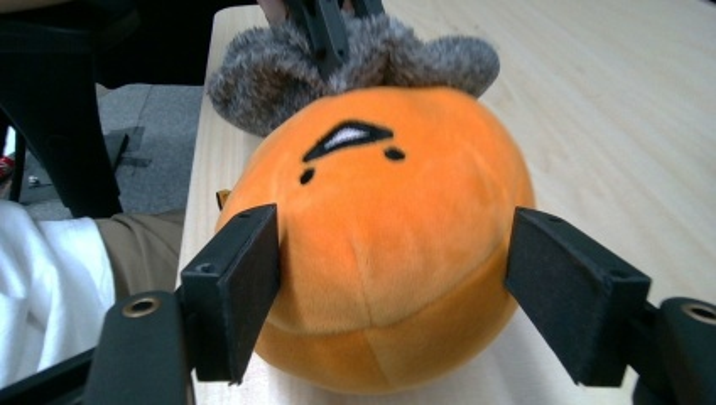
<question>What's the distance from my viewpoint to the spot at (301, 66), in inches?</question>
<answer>I'd say 6.5 in.</answer>
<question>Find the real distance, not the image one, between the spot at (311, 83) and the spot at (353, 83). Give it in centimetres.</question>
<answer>The distance is about 2.9 cm.</answer>
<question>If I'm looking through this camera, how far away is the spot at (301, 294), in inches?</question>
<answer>Its depth is about 3.5 in.</answer>
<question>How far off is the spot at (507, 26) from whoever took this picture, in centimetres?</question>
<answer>40.9 cm, roughly.</answer>
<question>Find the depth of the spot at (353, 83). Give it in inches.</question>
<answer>Approximately 5.8 in.</answer>
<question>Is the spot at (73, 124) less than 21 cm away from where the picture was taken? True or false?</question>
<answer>False.</answer>
